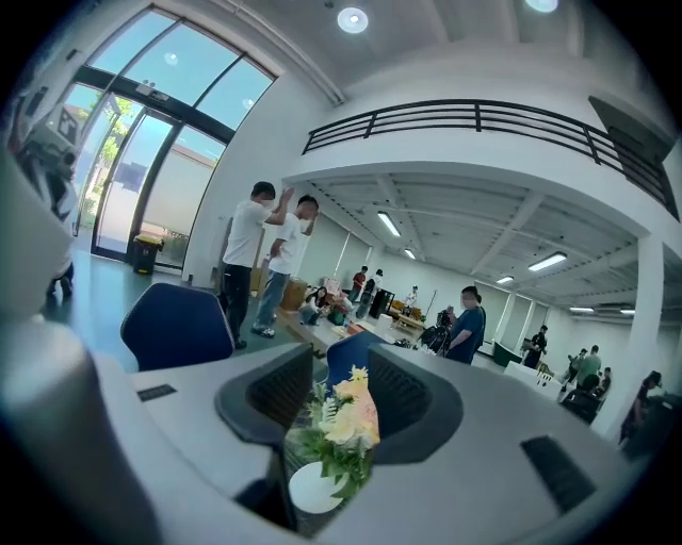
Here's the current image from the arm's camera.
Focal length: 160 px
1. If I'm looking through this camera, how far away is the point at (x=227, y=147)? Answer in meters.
2.00 m
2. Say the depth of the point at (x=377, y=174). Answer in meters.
2.01 m
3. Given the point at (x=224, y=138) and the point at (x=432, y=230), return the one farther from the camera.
The point at (x=432, y=230)
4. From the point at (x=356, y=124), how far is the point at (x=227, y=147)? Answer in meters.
2.21 m
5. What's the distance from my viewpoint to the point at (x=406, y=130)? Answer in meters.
1.62 m
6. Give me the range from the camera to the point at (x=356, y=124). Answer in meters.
2.13 m
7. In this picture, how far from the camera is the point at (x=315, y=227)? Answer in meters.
4.07 m
